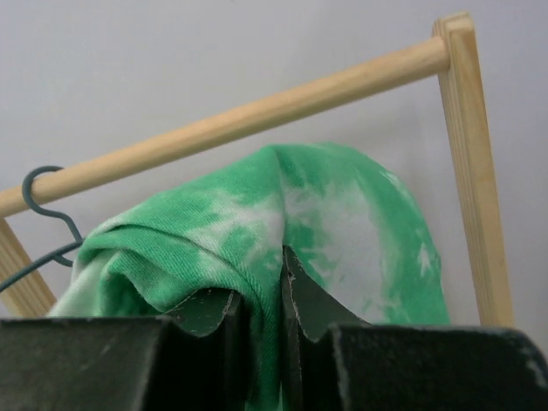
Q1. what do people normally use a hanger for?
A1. hanging up clothes

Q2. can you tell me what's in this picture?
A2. a dark gripper is holding a green and white cloth near a wooden rack with a hanger hooked on it, against a plain pale wall.

Q3. distance between point 400,8 and the wooden rod at 256,113?
A3. Roughly 9.4in in a straight line.

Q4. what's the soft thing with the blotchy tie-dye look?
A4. a piece of cloth or clothing

Q5. Depth reading at the wooden rod at 256,113?
A5. I'd say 11.6in.

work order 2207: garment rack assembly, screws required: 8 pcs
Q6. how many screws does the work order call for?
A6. 8 pcs

Q7. Where along the depth axis is point 400,8, counting from the camera?
A7. Point 400,8 sits about 15.4in away.

